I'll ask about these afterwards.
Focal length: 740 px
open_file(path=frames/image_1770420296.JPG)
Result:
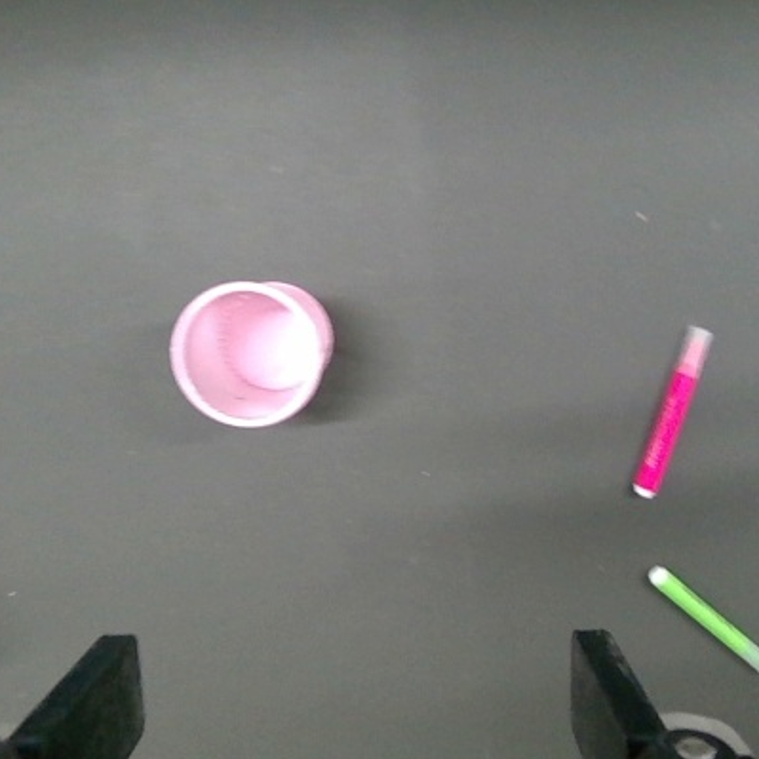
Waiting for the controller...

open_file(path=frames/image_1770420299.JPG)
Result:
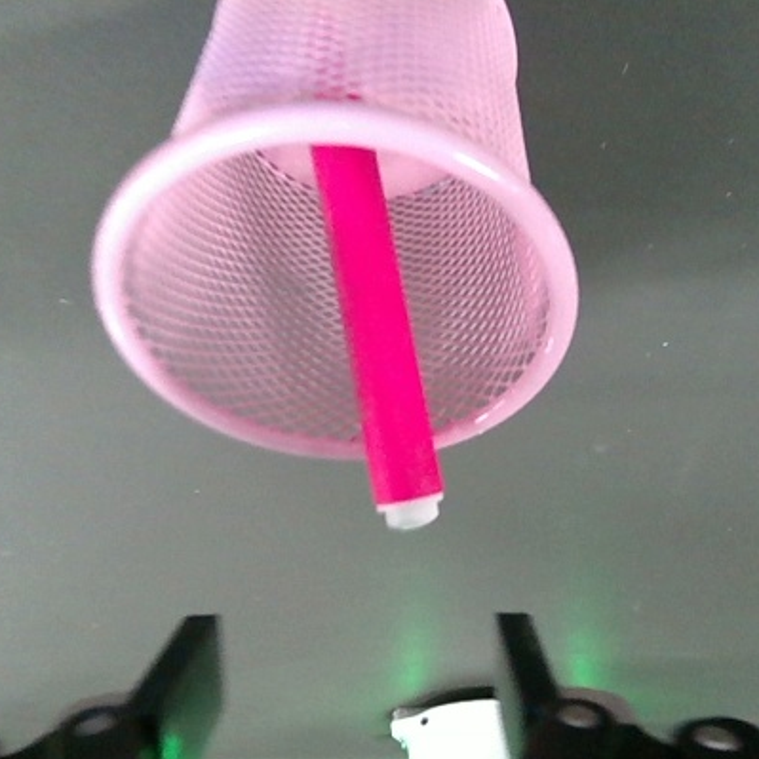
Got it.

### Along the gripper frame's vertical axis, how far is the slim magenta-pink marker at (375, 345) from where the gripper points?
up: 2.9 inches

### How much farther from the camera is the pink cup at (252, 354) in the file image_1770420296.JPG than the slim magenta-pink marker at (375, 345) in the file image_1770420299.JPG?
15.5 inches

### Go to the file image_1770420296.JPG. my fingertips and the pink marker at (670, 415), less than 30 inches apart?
yes

